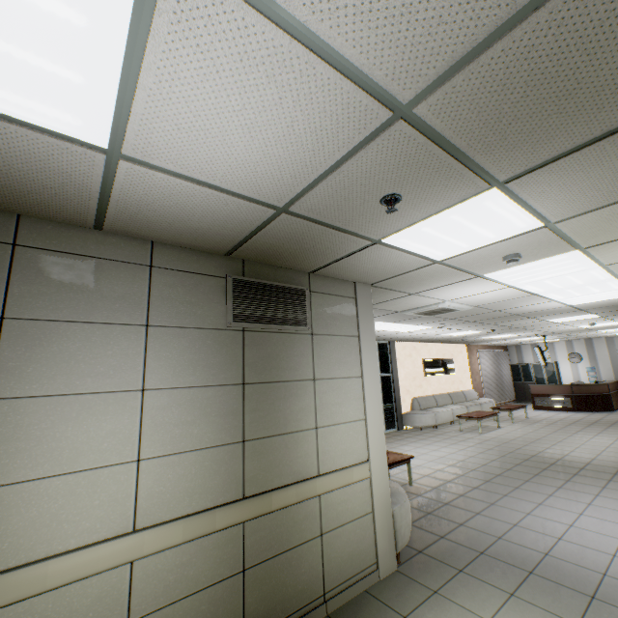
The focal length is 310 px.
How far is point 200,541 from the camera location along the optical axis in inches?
92.4

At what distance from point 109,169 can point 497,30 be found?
1859mm

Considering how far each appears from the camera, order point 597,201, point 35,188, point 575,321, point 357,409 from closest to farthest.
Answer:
point 35,188, point 597,201, point 357,409, point 575,321

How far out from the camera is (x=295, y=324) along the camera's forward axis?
3.25m

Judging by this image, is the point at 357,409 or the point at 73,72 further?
the point at 357,409

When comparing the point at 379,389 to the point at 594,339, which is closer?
the point at 379,389

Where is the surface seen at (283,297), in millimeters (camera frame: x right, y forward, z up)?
(-267, 3221, 116)

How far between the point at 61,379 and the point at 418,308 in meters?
5.27

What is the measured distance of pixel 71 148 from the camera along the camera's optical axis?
1502 millimetres

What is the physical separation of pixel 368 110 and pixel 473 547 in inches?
190

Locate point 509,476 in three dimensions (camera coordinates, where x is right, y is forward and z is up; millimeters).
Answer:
(3972, 6125, -3321)

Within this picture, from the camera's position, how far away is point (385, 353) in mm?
11898

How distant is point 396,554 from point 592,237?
3.92 m

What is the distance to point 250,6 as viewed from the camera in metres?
0.97

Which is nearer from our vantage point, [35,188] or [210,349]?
[35,188]

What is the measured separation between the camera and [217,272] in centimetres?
286

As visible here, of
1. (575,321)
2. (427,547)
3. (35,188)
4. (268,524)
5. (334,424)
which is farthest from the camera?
(575,321)

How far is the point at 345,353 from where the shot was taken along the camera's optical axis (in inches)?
143

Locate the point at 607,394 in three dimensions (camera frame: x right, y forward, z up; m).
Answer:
(12.88, 13.32, -3.68)

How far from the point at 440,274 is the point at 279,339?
2174 mm

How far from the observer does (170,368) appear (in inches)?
96.6

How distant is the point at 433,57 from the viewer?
115 centimetres

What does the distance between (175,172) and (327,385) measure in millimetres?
2497
